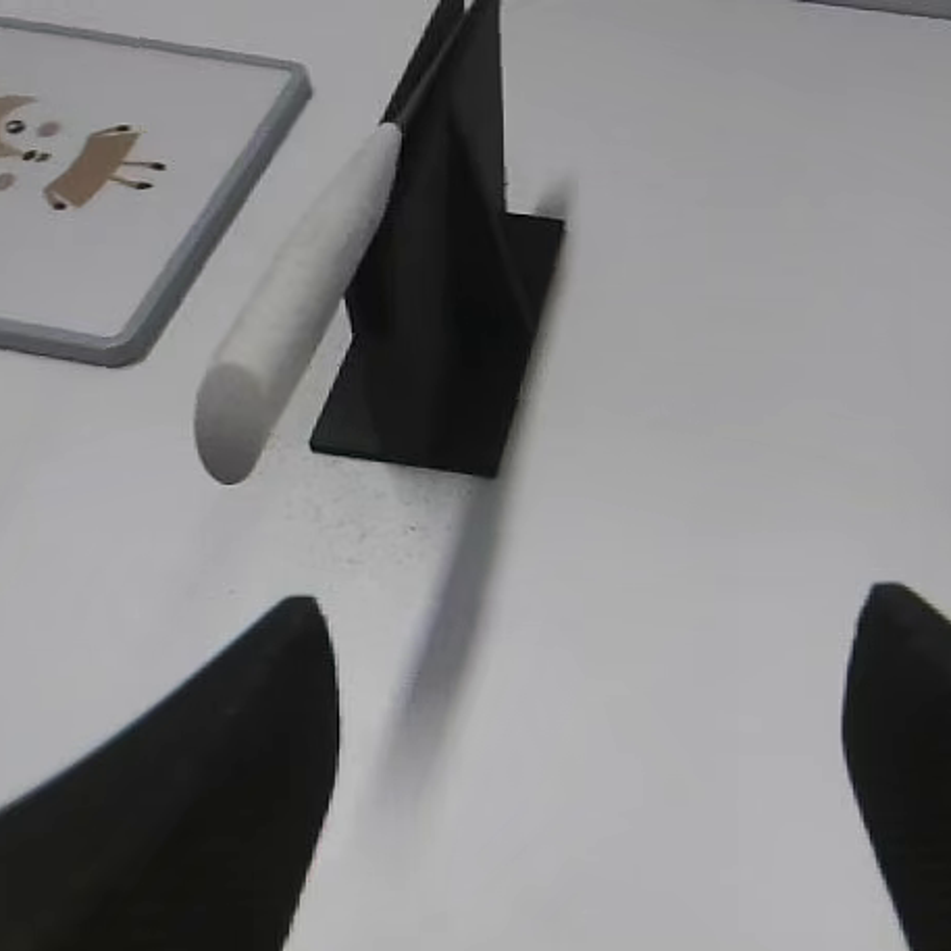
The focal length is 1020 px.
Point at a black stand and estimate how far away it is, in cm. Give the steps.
Pixel: (446, 300)
Endpoints: (408, 465), (501, 56)
Apparent span = √((501 - 408)² + (465 - 56)²) = 419 px
True span ≈ 17.7 cm
Distance from the camera = focal length · true span / apparent span = 1020 · 17.7 / 419 = 43.1 cm
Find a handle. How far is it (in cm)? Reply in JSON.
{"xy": [256, 369], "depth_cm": 24.9}
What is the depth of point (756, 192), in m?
0.526
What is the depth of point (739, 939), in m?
0.317
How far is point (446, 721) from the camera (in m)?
0.353
